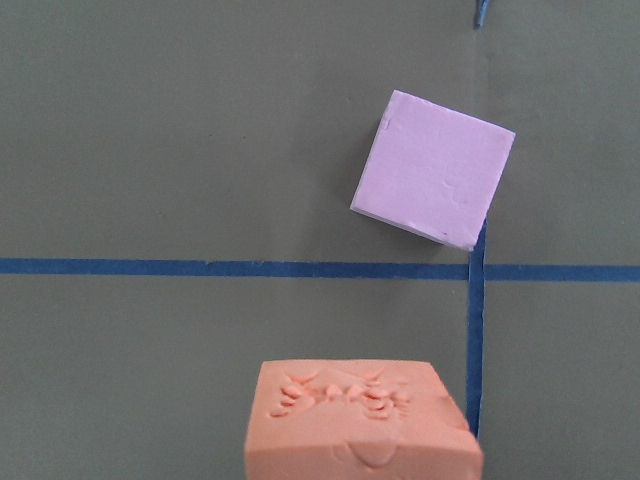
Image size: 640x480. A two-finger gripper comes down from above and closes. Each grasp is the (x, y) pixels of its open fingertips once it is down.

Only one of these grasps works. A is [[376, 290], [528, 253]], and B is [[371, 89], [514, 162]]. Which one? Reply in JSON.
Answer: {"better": "B", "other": "slips"}

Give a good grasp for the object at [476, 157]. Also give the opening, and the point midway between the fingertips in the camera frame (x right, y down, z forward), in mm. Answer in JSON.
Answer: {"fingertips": [[347, 149], [496, 203]], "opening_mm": 86, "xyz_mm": [55, -35, 251]}

